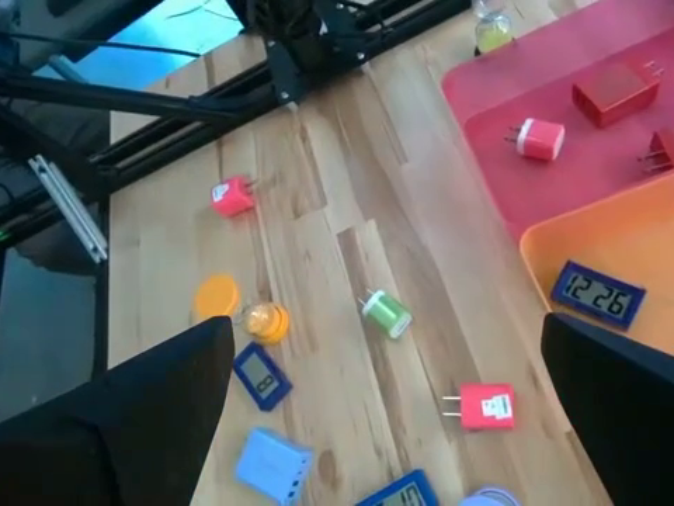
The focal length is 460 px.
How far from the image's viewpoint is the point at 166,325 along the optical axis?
0.538 metres

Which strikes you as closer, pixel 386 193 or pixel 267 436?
pixel 267 436

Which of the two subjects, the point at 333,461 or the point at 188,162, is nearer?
the point at 333,461

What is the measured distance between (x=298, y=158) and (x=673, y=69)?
0.397m

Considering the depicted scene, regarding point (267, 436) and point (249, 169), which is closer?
point (267, 436)

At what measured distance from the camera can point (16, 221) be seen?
71.7 centimetres

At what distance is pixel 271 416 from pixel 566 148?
0.383 meters

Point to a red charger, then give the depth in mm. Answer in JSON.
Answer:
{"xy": [486, 409], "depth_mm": 338}

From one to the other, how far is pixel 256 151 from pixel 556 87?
1.178 ft

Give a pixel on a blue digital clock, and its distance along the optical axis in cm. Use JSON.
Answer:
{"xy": [597, 294], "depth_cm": 35.5}

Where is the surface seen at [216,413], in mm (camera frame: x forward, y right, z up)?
(97, -25, -34)

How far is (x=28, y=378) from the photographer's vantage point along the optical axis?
1.838 metres

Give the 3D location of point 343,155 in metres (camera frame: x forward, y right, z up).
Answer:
(0.534, 0.008, 0.114)

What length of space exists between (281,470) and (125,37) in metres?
0.813

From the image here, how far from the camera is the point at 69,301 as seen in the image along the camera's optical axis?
192.5 centimetres

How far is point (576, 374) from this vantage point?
0.301ft

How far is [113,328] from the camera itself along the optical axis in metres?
0.571

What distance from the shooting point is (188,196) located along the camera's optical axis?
611 mm

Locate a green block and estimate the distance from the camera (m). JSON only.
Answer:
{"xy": [384, 312], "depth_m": 0.407}

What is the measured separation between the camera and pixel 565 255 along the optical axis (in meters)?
0.384
